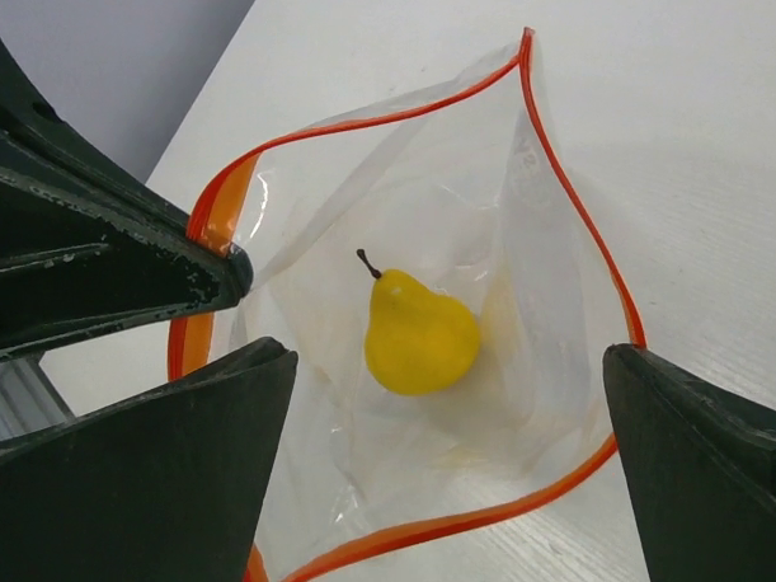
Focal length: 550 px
Sideways distance, fingertips to the bag at (x=421, y=181)? Answer in centimetres. -> 2.6 cm left.
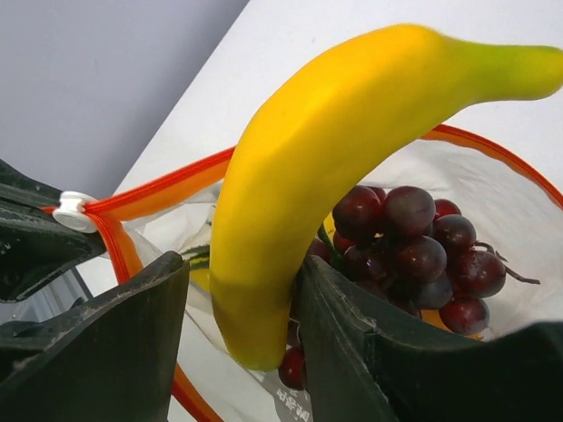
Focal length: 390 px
Sideways distance, fingertips to the yellow banana at (x=392, y=81)? Answer in centimetres. -> 3.5 cm right.
